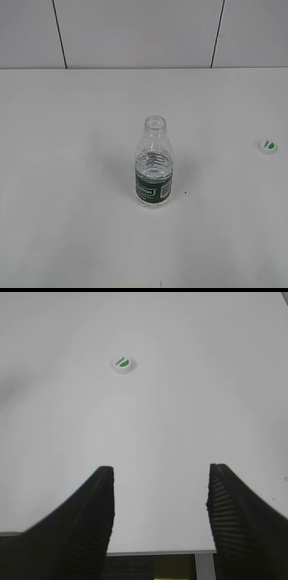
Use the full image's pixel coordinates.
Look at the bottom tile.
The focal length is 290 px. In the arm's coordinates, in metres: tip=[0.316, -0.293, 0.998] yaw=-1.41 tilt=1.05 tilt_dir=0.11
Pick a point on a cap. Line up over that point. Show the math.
Cap: at (122, 363)
Spot straight below the gripper: (141, 577)
Gap right in the image ≈ -0.039 m
Gap up in the image ≈ 0.304 m
Image right, in the arm's axes = (cos(yaw), sin(yaw)) = (cos(-1.41), sin(-1.41)) = (0.160, -0.987)
Image up, in the arm's axes = (-sin(yaw), cos(yaw)) = (0.987, 0.160)
Move = gap right · image right + gap up · image up = -0.039 · (0.160, -0.987) + 0.304 · (0.987, 0.160) = (0.294, 0.087) m
Target = tip + move = (0.316, -0.293) + (0.294, 0.087) = (0.610, -0.206) m
Length of the move = √(0.294² + 0.087²) = 0.307 m
Lined up already (within 0.02 m)? 0.307 ≥ 0.02, so no
